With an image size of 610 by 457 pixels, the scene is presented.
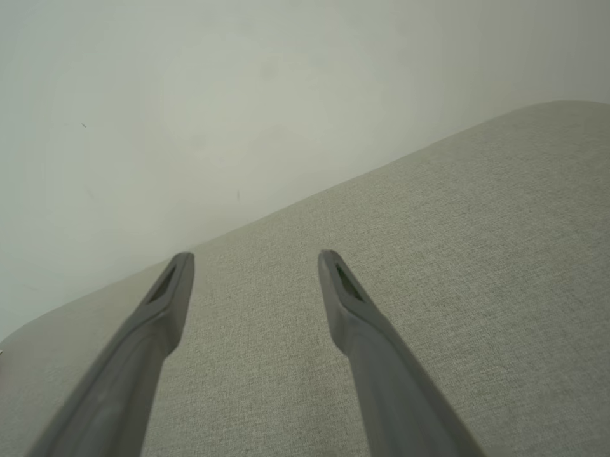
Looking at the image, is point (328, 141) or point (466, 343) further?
point (328, 141)

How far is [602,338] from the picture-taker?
173 mm

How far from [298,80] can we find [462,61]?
0.268 m

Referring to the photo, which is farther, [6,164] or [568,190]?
[6,164]

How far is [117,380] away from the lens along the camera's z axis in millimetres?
59

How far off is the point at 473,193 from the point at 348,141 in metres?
0.317

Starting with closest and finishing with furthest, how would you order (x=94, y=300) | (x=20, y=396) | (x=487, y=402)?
(x=487, y=402), (x=20, y=396), (x=94, y=300)

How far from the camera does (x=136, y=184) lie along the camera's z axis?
586mm

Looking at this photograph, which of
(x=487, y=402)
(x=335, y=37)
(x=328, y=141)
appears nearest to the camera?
(x=487, y=402)

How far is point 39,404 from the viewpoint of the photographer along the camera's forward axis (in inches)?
11.25

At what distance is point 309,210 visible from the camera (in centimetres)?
42.4

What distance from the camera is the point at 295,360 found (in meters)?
0.226

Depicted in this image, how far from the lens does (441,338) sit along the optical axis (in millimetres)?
203

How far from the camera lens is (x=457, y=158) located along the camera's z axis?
38.7cm

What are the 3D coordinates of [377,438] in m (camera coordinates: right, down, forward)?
(0.015, 0.044, 0.063)

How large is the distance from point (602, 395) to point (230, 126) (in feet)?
1.831

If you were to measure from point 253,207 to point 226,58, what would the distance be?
264mm

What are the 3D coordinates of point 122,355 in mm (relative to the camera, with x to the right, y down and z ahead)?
(-42, 29, 65)

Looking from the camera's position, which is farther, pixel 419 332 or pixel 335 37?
pixel 335 37

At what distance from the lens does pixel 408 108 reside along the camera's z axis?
1.892ft

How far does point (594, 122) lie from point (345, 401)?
0.381m

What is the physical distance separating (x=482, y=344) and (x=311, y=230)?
0.698 feet

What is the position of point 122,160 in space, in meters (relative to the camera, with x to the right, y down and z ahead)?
(-0.348, -0.132, 0.564)
